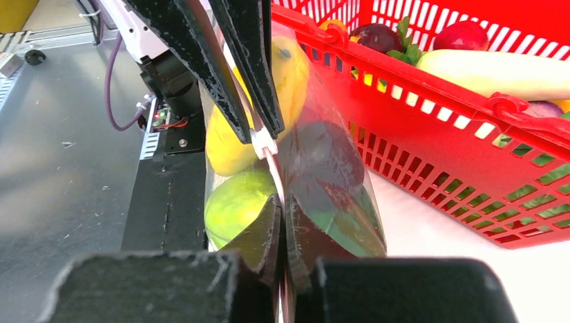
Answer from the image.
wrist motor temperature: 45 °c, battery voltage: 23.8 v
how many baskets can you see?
just one
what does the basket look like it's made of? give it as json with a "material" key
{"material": "plastic"}
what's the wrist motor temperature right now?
the wrist motor is at 45 °c.
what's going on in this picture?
black robot grippers are at the top of a clear bag with yellow, green and dark rounded items in it, next to a red basket holding more produce-like items.
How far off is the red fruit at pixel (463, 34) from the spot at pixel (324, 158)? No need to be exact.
About 38 centimetres
